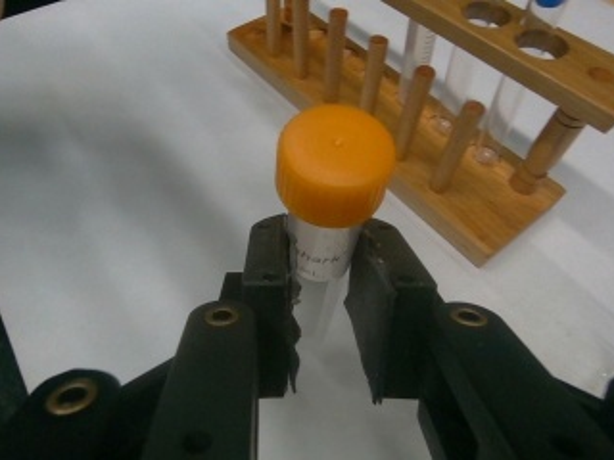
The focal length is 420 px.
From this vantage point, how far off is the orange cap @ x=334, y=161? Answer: 0.058 m.
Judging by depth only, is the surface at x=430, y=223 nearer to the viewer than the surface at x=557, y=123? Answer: No.
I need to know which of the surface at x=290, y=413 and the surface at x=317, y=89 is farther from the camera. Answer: The surface at x=317, y=89.
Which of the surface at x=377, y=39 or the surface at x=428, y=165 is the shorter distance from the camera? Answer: The surface at x=377, y=39.
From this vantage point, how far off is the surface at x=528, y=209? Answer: 0.227 m.
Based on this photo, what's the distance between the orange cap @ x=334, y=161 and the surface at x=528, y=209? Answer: 0.204 m.
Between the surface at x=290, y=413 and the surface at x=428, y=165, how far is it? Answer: 0.152 m.
